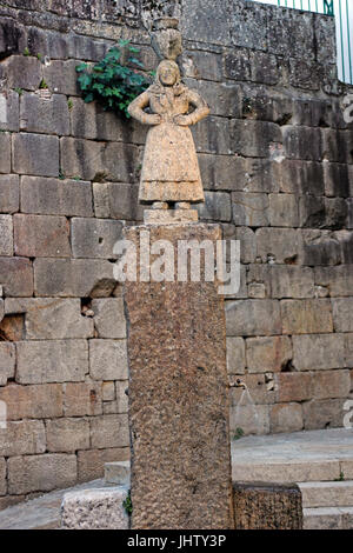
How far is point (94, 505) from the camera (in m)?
4.69
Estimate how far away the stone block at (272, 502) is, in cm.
459.8
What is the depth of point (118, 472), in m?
7.72
